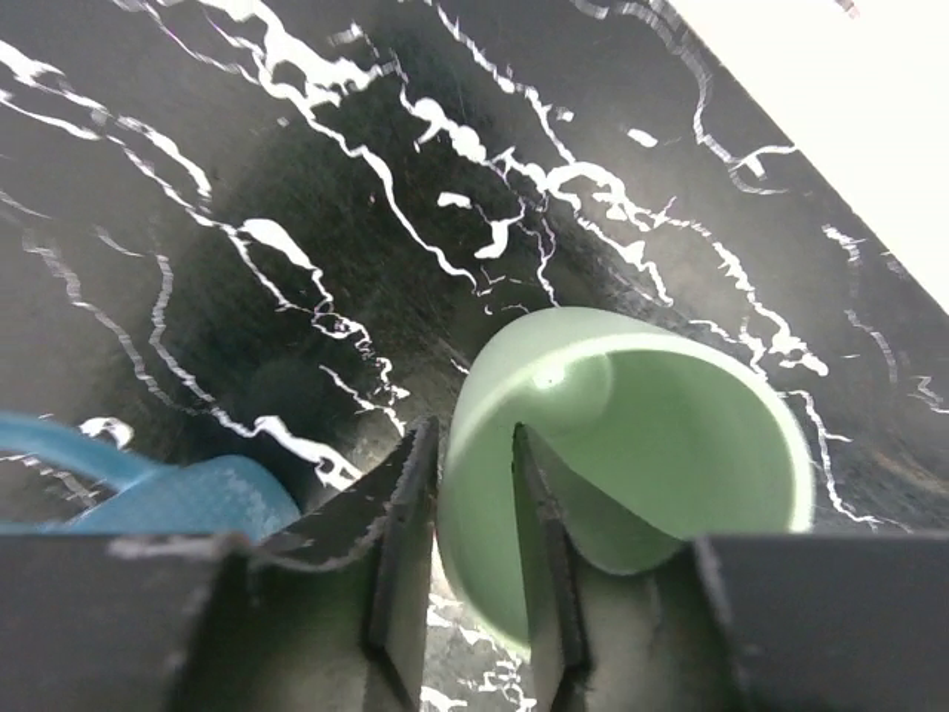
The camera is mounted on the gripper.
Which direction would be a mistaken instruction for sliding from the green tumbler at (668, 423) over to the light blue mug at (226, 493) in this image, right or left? right
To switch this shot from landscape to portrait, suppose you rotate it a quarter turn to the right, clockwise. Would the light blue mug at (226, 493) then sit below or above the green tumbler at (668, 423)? above
